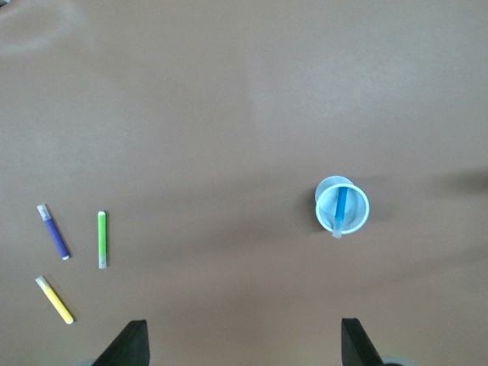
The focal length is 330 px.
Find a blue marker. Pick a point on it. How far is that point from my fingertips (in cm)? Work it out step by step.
Where the fingertips would meet: pixel (245, 324), depth ≈ 16.4 cm
Blue marker: pixel (42, 210), depth ≈ 72.5 cm
Ahead = object depth - fingertip depth = 72.5 - 16.4 = 56.1 cm
Right of the fingertips ≈ -48.8 cm
Down from the fingertips ≈ -4.9 cm
Total distance = sqrt(ahead^2 + right^2 + down^2) = sqrt(56.1^2 + (-48.8)^2 + (-4.9)^2) = 74.5 cm
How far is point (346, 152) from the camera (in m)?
0.637
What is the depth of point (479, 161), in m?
0.615
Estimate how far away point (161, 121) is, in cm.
66.0
